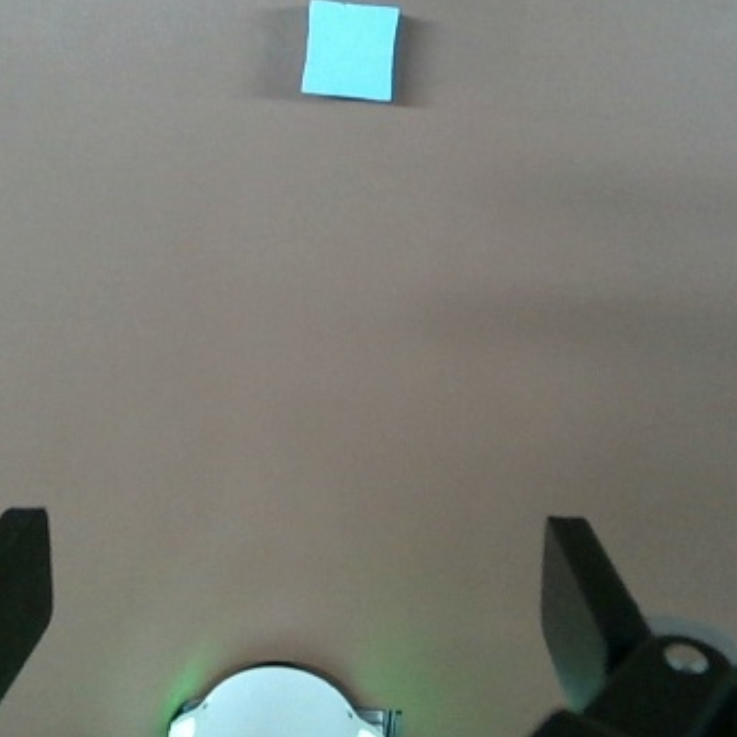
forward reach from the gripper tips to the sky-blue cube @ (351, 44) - 40.3 cm
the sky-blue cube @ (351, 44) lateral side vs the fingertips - right
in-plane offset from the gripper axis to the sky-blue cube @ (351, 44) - right 1.0 cm, up 16.1 cm
